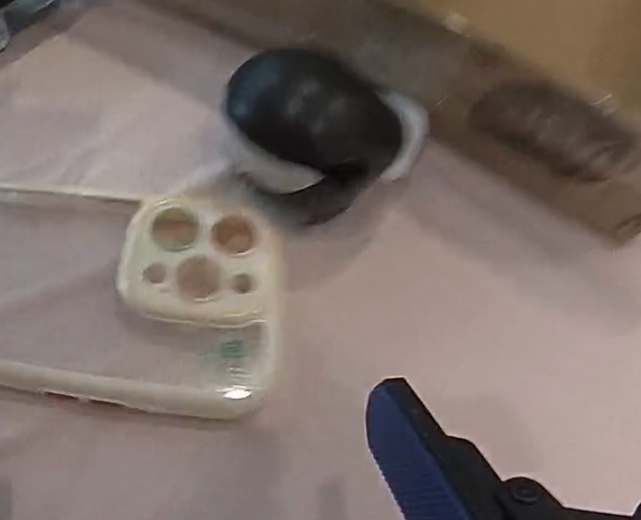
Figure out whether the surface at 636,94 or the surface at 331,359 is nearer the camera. The surface at 331,359
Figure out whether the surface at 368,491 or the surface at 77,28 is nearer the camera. The surface at 368,491
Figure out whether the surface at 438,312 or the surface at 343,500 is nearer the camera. The surface at 343,500
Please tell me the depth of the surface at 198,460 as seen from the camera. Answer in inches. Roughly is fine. 6 inches
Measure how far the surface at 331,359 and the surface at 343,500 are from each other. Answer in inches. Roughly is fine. 2 inches
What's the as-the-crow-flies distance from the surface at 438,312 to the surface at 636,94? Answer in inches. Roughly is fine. 8 inches
